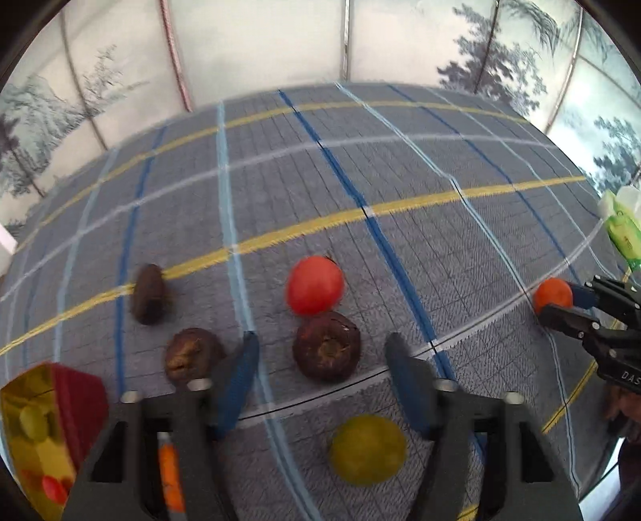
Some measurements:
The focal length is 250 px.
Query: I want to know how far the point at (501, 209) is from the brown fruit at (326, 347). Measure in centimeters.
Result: 22.4cm
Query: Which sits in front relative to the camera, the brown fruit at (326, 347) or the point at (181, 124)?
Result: Looks like the brown fruit at (326, 347).
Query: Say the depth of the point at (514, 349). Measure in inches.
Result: About 5.1in.
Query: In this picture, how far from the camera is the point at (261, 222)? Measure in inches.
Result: Close to 7.1in.
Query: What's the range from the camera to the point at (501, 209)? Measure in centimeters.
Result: It's roughly 19.7cm from the lens.
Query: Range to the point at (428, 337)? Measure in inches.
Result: Around 5.4in.
